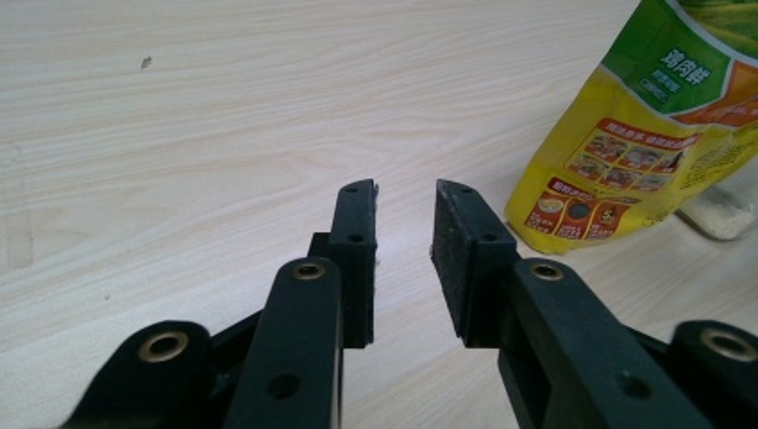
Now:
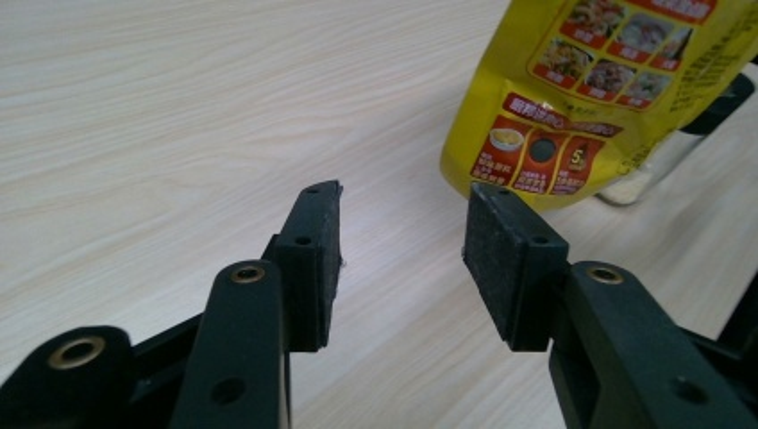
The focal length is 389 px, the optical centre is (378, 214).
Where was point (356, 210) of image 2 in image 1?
hidden
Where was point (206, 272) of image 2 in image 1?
hidden
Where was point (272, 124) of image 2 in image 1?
[389, 119]
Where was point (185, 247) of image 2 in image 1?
[317, 217]
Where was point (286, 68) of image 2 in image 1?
[401, 70]
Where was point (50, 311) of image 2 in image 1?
[212, 253]
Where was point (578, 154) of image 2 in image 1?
moved
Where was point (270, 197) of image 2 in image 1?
[388, 184]
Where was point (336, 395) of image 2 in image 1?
[445, 365]
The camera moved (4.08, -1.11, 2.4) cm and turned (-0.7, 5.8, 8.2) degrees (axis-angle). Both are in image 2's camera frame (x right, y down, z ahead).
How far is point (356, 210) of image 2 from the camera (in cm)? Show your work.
Match in image 1: hidden, so can't triangulate
Depth ≈ 23.0 cm
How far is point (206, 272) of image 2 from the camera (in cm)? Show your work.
Match in image 1: hidden, so can't triangulate
Depth ≈ 19.1 cm
